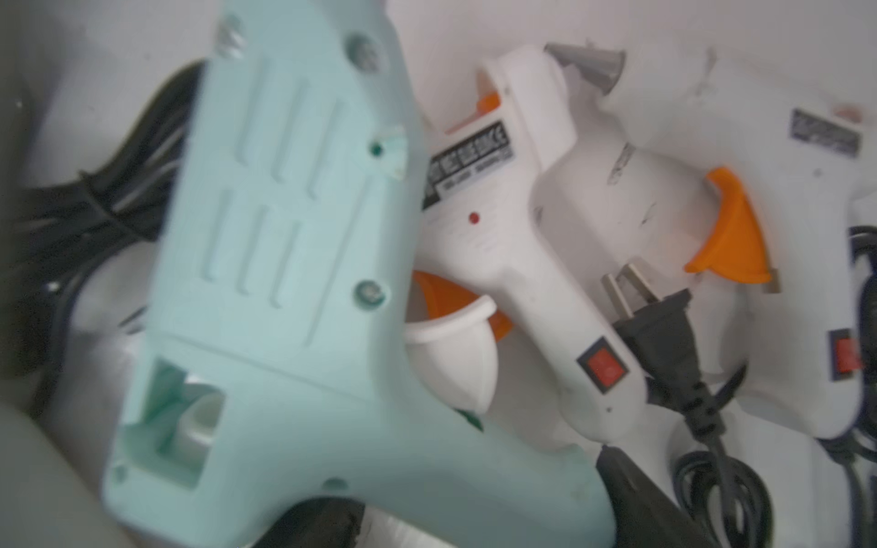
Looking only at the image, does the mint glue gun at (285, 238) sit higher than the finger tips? Yes
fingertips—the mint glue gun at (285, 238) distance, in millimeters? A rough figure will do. About 79 mm
